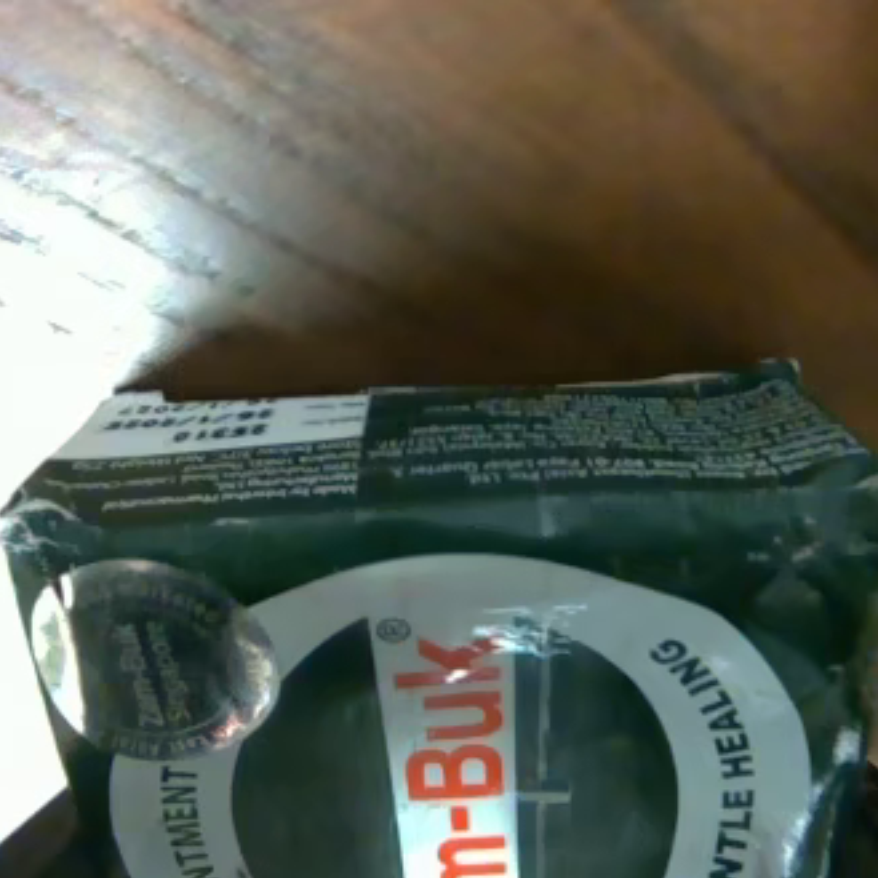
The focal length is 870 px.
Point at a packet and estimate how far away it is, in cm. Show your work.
Location: (455, 628)
Edges: (36, 660), (871, 660)
Size in the image = 871 - 36 = 835 px
Real size: about 6.1 cm
Distance = focal length * real size / size in the image = 870 * 6.1 / 835 = 6.4 cm
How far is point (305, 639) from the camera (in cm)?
6.1
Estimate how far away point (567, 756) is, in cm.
6.5
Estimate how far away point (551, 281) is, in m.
0.074
